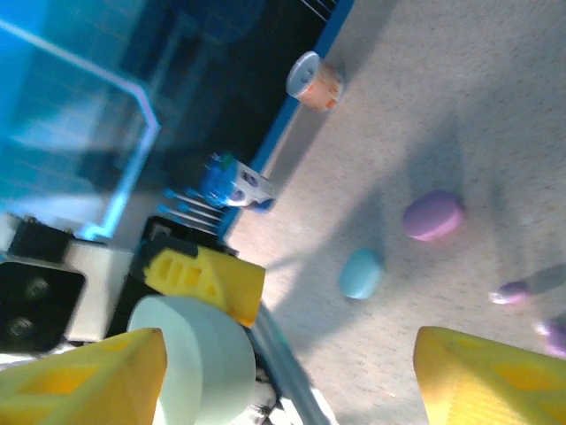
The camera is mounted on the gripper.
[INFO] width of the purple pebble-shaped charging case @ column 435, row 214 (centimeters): 5.9
